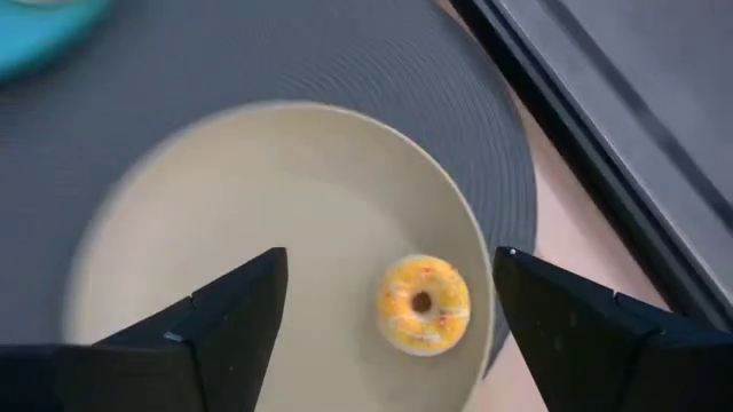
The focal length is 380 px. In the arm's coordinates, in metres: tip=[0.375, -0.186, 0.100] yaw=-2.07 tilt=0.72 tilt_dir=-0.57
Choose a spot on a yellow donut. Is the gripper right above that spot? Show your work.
Yellow donut: pixel (424, 302)
Where the gripper would land: (371, 302)
Error right in the picture ≈ 0.026 m
Error up in the picture ≈ -0.002 m
Picture right, in the arm's axes = (cos(yaw), sin(yaw)) = (cos(-2.07), sin(-2.07)) = (-0.479, -0.878)
Picture up, in the arm's axes = (-sin(yaw), cos(yaw)) = (0.878, -0.479)
Move = error right × picture right + error up × picture up = 0.026 × (-0.479, -0.878) + (-0.002) × (0.878, -0.479) = (-0.014, -0.022) m
Target = tip + move = (0.375, -0.186) + (-0.014, -0.022) = (0.361, -0.208) m
Distance to move = √((-0.014)² + (-0.022)²) = 0.026 m
Lined up (within 0.02 m)? 0.026 ≥ 0.02, so no
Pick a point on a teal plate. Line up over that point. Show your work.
Teal plate: pixel (41, 24)
Where the gripper would land: (371, 302)
Error right in the picture ≈ -0.208 m
Error up in the picture ≈ 0.164 m
Picture right, in the arm's axes = (cos(yaw), sin(yaw)) = (cos(-2.07), sin(-2.07)) = (-0.479, -0.878)
Picture up, in the arm's axes = (-sin(yaw), cos(yaw)) = (0.878, -0.479)
Move = error right × picture right + error up × picture up = -0.208 × (-0.479, -0.878) + 0.164 × (0.878, -0.479) = (0.244, 0.104) m
Target = tip + move = (0.375, -0.186) + (0.244, 0.104) = (0.619, -0.082) m
Distance to move = √(0.244² + 0.104²) = 0.265 m
Lined up to begin with (within 0.02 m)? 0.265 ≥ 0.02, so no
